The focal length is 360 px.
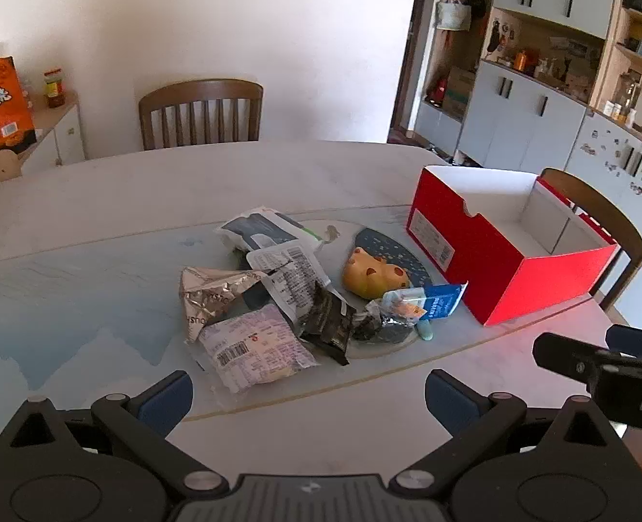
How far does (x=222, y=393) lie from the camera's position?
298mm

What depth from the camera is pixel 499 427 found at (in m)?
0.072

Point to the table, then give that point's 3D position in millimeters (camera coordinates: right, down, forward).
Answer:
[120, 183], at (-355, -144, 566)

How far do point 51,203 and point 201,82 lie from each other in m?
0.781

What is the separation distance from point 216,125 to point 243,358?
1.166 m

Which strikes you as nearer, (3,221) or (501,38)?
(3,221)

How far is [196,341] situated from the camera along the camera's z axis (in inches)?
13.31

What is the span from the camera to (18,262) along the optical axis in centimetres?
38.2

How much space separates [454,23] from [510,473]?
3412 mm

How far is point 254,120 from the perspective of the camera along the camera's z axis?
1265mm

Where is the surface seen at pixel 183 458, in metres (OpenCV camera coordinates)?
(-0.028, 0.040, 0.062)

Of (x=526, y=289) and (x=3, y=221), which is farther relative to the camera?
(x=3, y=221)

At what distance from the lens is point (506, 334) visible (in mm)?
400

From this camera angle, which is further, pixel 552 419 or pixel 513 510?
pixel 552 419

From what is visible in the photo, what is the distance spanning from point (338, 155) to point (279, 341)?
528mm

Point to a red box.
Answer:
(506, 265)

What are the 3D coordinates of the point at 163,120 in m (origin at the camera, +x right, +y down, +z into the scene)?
(-0.540, -0.497, 1.103)

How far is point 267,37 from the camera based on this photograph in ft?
3.725

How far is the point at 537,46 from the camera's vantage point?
201.8cm
